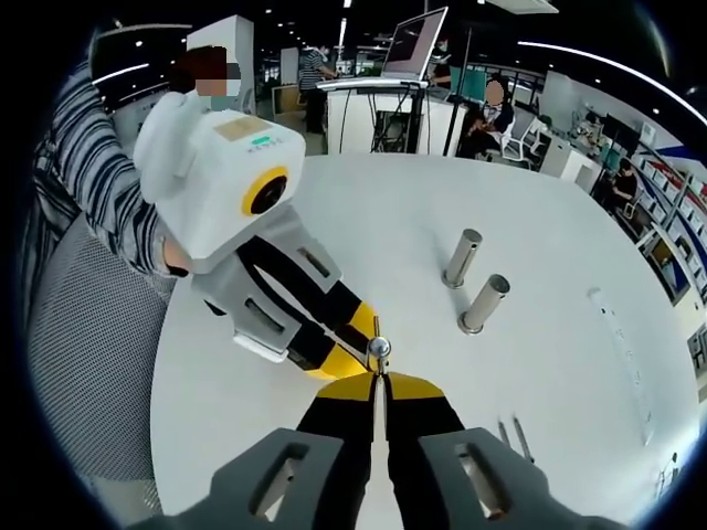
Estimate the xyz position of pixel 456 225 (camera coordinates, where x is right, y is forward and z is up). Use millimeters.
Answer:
(126, 311, 62)

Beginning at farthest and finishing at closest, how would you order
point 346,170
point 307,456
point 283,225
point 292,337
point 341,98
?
point 341,98
point 346,170
point 283,225
point 292,337
point 307,456

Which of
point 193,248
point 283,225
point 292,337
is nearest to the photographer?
point 193,248

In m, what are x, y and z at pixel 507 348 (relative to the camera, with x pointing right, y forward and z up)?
(0.135, 0.188, -0.077)

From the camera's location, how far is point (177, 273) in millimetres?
114

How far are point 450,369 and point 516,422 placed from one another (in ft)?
0.279

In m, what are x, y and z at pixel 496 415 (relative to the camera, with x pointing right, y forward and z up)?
(0.108, 0.144, -0.124)

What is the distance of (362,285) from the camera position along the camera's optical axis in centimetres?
23.2

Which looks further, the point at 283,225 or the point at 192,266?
the point at 283,225

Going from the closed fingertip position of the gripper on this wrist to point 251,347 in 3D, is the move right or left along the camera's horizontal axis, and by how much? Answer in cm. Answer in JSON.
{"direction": "left", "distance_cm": 6.7}

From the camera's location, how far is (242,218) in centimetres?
9.0

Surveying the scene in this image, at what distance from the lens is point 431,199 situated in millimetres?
355

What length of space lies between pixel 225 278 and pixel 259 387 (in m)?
0.102

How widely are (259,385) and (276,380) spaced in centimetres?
1.6

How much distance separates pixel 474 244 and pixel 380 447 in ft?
0.608

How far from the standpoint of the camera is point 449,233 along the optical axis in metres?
0.297

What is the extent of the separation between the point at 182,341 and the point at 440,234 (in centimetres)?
32.9

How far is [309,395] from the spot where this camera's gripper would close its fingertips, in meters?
0.068

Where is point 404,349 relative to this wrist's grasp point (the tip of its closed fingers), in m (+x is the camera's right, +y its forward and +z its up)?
(0.027, 0.062, -0.007)

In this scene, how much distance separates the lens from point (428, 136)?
65.99 inches

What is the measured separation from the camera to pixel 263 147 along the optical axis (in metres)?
0.073

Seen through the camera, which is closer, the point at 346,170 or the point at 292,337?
the point at 292,337

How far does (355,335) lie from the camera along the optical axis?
0.486 feet

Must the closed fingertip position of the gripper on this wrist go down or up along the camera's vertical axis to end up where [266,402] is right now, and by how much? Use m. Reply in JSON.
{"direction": "down", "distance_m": 0.043}

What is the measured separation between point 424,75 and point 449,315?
1.752 ft

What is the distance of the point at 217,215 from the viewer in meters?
0.074

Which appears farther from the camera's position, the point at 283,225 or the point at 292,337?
the point at 283,225
